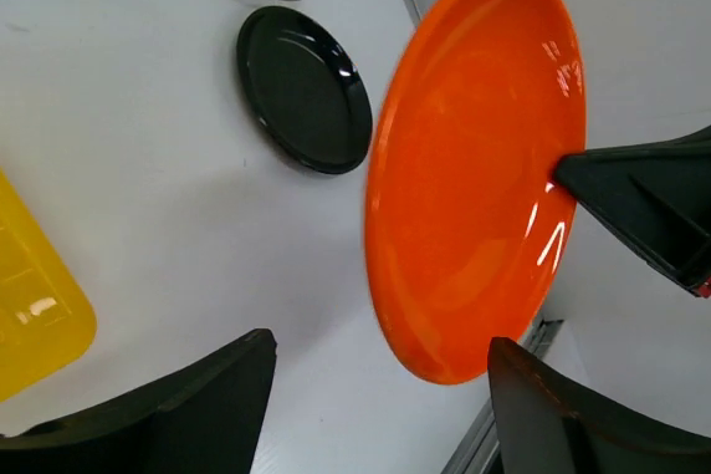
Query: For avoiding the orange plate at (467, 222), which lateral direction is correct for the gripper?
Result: left
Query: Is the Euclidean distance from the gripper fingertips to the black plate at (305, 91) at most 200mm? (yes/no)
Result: No.
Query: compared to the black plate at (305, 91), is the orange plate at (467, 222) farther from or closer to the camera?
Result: closer
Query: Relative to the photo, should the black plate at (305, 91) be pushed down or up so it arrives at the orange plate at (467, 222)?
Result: down
